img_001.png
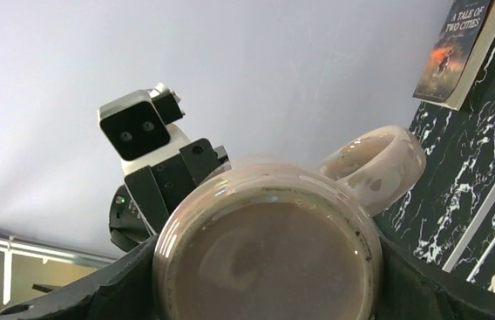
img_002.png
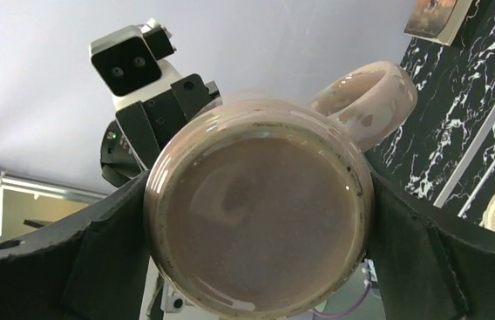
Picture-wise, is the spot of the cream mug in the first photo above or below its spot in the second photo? Below
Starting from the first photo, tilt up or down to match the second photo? Down
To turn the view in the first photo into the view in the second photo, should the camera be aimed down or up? Down
